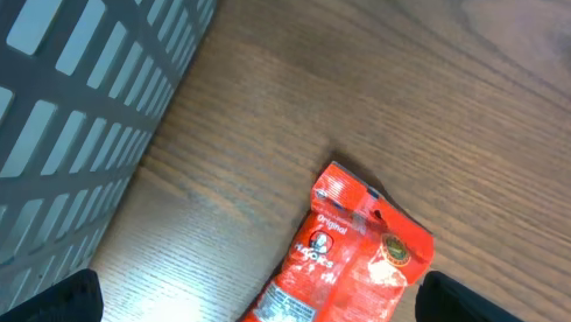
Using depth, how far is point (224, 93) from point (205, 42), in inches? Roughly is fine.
Straight line: 2 in.
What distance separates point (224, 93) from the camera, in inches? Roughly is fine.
The camera is 13 in from point (224, 93).
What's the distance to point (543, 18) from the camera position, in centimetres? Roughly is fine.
Maybe 35 cm.
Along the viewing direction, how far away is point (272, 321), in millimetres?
I'd estimate 292 mm.
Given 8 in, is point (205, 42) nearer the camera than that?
No
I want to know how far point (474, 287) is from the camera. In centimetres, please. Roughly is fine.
34 cm from the camera.
